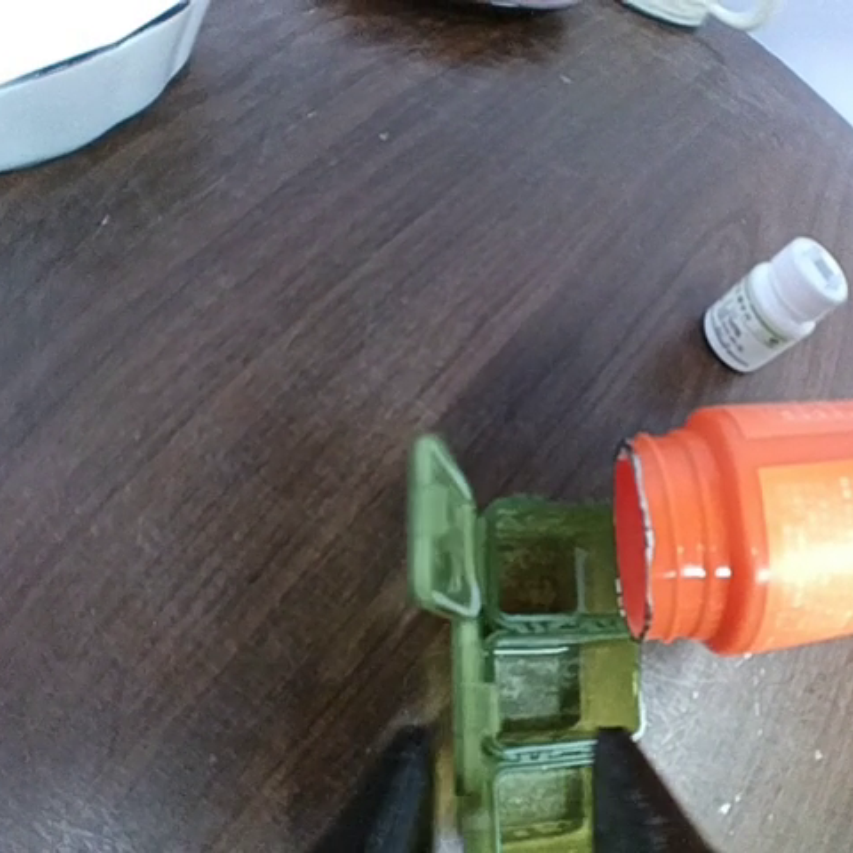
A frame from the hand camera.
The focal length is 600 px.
Assuming they are the same real size, which would fill less of this camera's frame, the small white bottle at pixel 789,292 or the orange bottle at pixel 779,525?
A. the small white bottle B. the orange bottle

A.

Consider two claims. First: the orange bottle at pixel 779,525 is farther from the lens than the small white bottle at pixel 789,292. Second: the small white bottle at pixel 789,292 is farther from the lens than the orange bottle at pixel 779,525. Which one is correct, the first claim or the second claim?
A. the second claim B. the first claim

A.

If the photo is rotated 90 degrees clockwise, which ends up farther left: the orange bottle at pixel 779,525 or the small white bottle at pixel 789,292?
A. the orange bottle B. the small white bottle

A.

Scanning the photo from top to bottom, which of the small white bottle at pixel 789,292 or the orange bottle at pixel 779,525 would you reach last?
A. the orange bottle B. the small white bottle

A.

